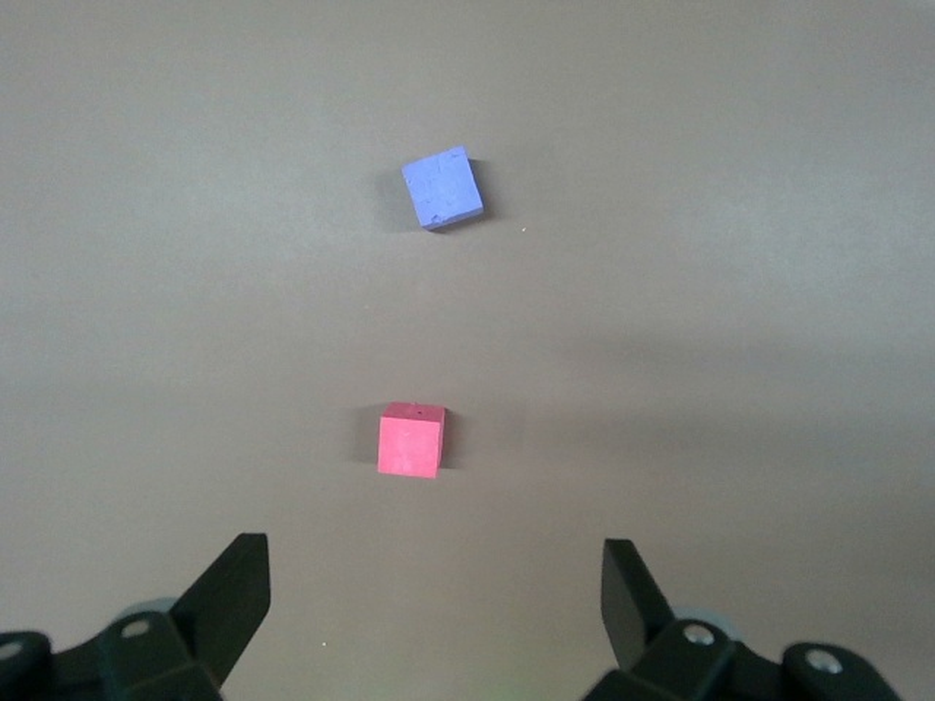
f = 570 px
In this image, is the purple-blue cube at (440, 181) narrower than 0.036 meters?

no

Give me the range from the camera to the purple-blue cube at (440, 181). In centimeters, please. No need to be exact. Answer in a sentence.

The purple-blue cube at (440, 181) is at a depth of 52 centimeters.

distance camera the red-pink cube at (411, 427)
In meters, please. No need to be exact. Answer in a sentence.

Along the camera's viewing axis, the red-pink cube at (411, 427) is 0.56 meters out.

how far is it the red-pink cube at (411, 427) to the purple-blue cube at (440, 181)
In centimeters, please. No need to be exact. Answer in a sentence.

The actual distance between the red-pink cube at (411, 427) and the purple-blue cube at (440, 181) is close to 24 centimeters.

